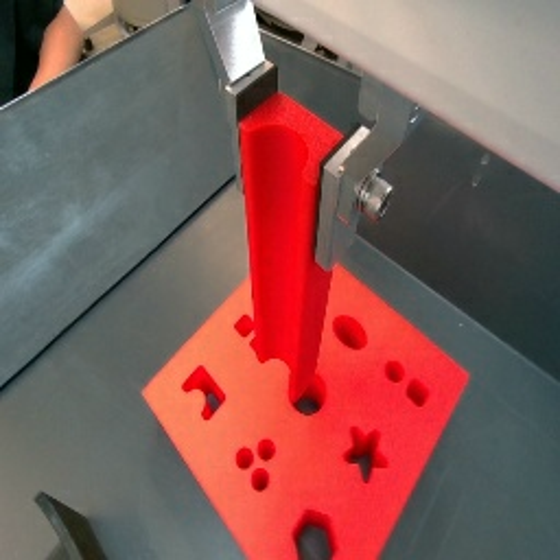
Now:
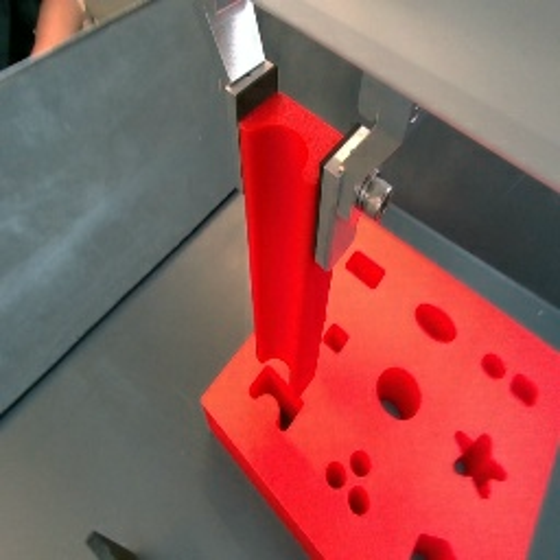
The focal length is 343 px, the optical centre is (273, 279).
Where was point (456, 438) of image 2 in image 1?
[350, 431]
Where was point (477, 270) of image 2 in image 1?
[410, 284]
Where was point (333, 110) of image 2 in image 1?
hidden
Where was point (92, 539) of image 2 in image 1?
[40, 497]
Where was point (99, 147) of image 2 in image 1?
[76, 172]
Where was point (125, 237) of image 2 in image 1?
[98, 250]
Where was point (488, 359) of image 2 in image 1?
[391, 365]
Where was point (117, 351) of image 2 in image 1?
[86, 348]
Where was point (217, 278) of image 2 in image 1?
[177, 287]
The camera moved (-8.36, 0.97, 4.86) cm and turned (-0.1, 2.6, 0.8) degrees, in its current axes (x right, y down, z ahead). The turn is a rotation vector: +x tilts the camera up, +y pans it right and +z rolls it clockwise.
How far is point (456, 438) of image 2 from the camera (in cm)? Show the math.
In image 1: (350, 431)
Lens distortion: small, but non-square pixels can throw off triangulation
Depth ≈ 26.7 cm
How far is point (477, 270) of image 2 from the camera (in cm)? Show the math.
In image 1: (410, 284)
Lens distortion: small
Corrected for the turn = (410, 284) rotated by (0.1, -2.6, -0.8) degrees = (392, 282)
Disparity in x = 392 - 477 = -85 px
Pixels from centre = 392 - 273 = 119 px
Depth = (focal length * move right - pixels from centre * move ahead) / disparity = (343 * (-8.36) - 119 * 4.86) / (-85) = (-2867.48 - 578.34) / (-85) = -3445.82 / (-85) = 40.5 cm
